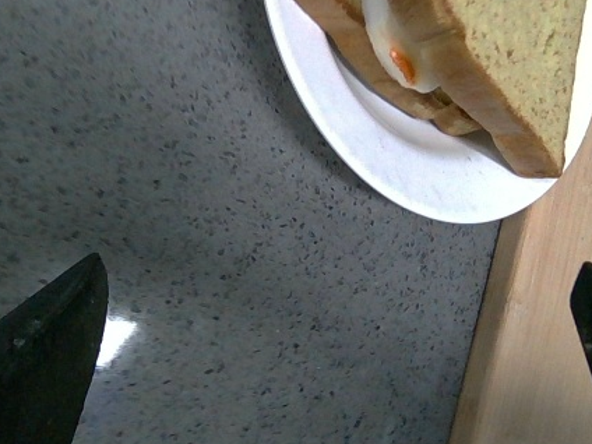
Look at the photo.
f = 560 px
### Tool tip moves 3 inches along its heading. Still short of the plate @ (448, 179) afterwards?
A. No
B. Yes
B

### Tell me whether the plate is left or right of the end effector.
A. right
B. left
A

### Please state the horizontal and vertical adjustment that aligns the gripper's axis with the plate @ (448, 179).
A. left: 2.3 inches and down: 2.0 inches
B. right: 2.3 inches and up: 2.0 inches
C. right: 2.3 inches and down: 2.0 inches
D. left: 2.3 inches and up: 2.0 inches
C

